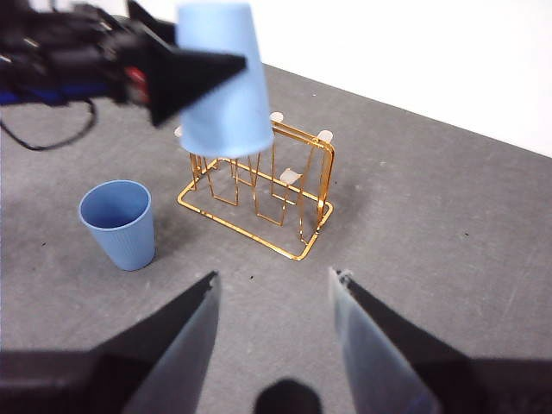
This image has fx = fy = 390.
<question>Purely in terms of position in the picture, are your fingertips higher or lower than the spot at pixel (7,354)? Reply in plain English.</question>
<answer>In the picture, the fingertips appear higher than the spot at pixel (7,354).</answer>
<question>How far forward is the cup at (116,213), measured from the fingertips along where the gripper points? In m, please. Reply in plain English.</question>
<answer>0.366 m along the approach axis.</answer>
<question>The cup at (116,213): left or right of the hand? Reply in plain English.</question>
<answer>left</answer>
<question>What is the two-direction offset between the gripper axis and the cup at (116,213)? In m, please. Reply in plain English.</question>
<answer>It's 0.221 m to the left and 0.125 m down.</answer>
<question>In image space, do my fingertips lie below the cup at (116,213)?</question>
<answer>Yes.</answer>
